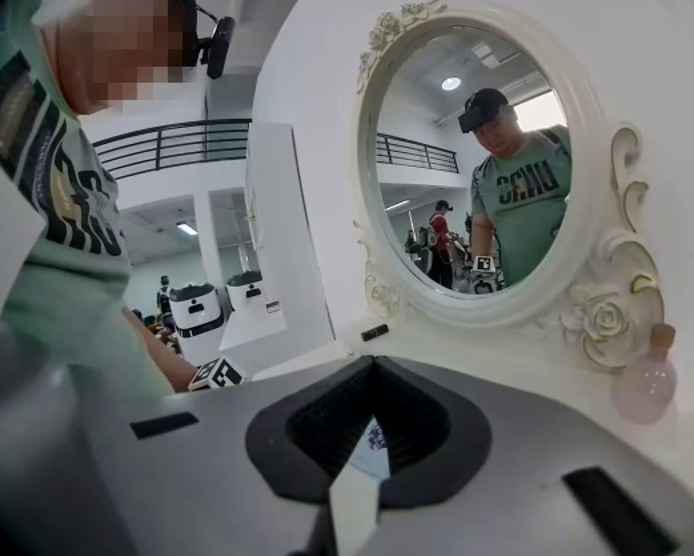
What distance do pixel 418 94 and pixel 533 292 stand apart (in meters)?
0.468

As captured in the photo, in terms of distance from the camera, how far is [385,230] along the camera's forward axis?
532 millimetres

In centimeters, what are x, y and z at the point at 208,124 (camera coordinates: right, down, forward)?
(-267.0, -274.2, 277.8)

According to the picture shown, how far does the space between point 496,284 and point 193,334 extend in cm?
253.3

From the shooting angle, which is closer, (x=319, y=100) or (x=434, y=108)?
(x=434, y=108)

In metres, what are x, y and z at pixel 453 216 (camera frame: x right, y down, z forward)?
(0.219, -0.125, 0.366)

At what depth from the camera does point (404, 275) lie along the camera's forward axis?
0.483 m

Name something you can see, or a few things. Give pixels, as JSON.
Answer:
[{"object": "perfume bottle", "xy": [646, 382]}]

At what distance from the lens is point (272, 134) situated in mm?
991

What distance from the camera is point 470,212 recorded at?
329mm

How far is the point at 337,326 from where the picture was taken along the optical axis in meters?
1.104

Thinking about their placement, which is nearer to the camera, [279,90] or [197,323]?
[279,90]

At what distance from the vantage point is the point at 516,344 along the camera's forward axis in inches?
10.46

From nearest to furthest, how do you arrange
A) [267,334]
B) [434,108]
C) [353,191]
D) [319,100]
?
[434,108]
[353,191]
[319,100]
[267,334]

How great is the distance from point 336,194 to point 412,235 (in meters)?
0.388

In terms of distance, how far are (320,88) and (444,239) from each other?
0.803m

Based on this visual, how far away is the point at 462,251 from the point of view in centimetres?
36.5

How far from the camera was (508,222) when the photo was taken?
0.868 feet
